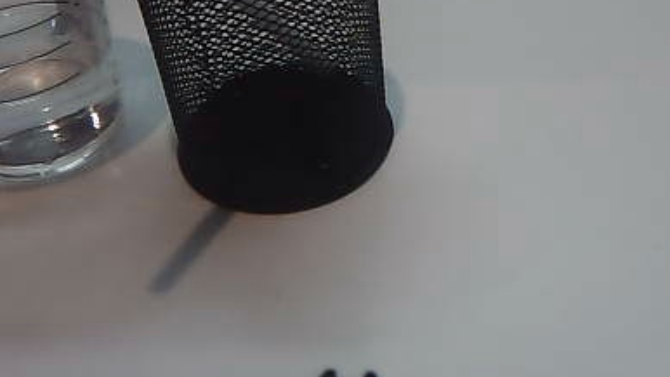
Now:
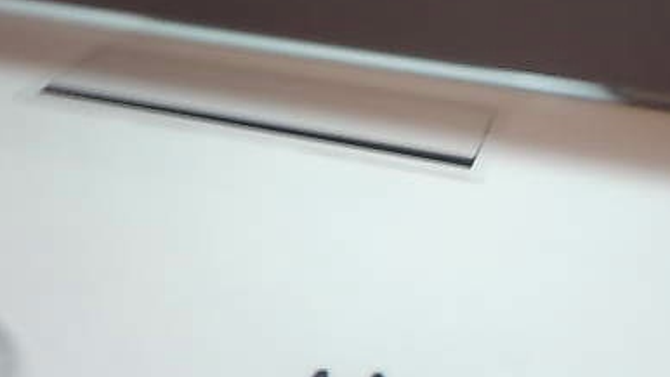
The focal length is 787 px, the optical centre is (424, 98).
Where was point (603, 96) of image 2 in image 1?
out of view
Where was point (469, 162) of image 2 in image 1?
out of view
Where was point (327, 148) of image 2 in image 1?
out of view
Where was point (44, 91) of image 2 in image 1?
out of view
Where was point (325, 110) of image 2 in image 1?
out of view
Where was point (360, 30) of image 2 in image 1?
out of view
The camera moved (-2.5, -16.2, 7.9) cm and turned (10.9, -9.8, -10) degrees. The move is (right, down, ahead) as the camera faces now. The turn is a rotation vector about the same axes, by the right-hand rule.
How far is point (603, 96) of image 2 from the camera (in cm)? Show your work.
Match in image 1: out of view, so can't triangulate
Estimated depth ≈ 69.4 cm
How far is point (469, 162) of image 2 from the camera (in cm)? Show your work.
Match in image 1: out of view, so can't triangulate
Estimated depth ≈ 59.3 cm
